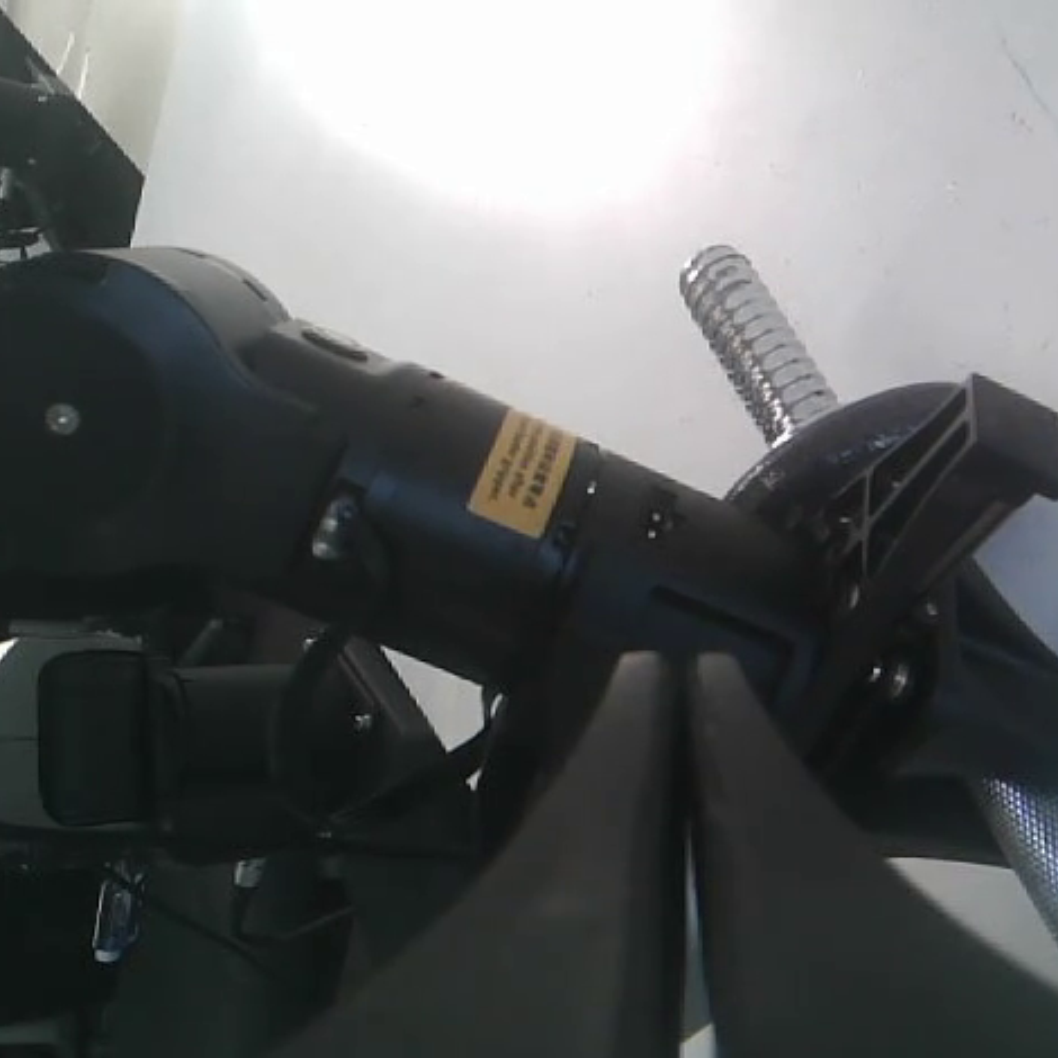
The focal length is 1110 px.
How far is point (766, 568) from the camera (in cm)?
21.6
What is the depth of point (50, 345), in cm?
19.8
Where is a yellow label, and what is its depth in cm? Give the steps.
Position in the image: (518, 471)
Opposite edges: (487, 459), (560, 489)
Apparent size = sqrt((560 - 487)**2 + (489 - 459)**2) = 79 px
Actual size ~ 1.5 cm
Depth = focal length * actual size / apparent size = 1110 * 1.5 / 79 = 21.1 cm
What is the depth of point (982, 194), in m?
0.343
